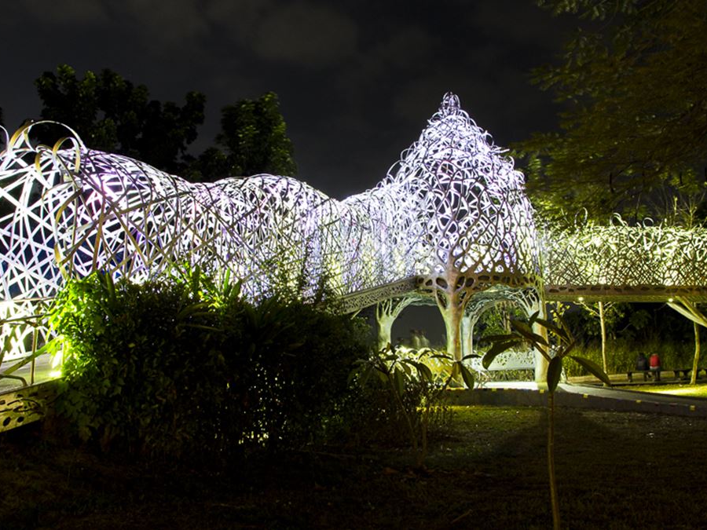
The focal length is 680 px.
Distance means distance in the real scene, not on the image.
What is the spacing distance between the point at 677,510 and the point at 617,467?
1.69 metres

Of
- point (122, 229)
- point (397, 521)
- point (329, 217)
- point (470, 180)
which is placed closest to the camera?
point (397, 521)

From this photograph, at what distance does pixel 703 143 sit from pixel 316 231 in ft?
19.2

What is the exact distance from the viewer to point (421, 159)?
53.0 ft

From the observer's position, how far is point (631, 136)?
6.98 metres

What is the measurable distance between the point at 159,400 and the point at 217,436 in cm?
60

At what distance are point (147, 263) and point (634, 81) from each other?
16.7 ft

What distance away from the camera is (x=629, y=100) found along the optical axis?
658cm

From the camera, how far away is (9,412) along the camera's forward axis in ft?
17.2

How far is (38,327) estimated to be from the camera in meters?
6.07

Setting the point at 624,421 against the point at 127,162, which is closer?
the point at 127,162

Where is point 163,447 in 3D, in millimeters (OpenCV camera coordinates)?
(-1510, 1453, 5410)

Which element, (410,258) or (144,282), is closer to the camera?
(144,282)

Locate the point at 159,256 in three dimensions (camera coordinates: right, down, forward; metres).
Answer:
(-2.21, -0.10, 7.74)

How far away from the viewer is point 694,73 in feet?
19.6

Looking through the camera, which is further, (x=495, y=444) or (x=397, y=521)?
(x=495, y=444)

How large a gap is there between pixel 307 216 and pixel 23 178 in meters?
4.57

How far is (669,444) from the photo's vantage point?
7.55 meters

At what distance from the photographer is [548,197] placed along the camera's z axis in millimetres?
8460

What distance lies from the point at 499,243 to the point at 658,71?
389 inches

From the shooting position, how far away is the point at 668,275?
17765 mm

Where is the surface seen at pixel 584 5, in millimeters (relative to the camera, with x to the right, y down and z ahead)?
(2475, -2791, 7194)

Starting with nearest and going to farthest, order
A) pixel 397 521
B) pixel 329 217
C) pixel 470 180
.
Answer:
pixel 397 521 → pixel 329 217 → pixel 470 180
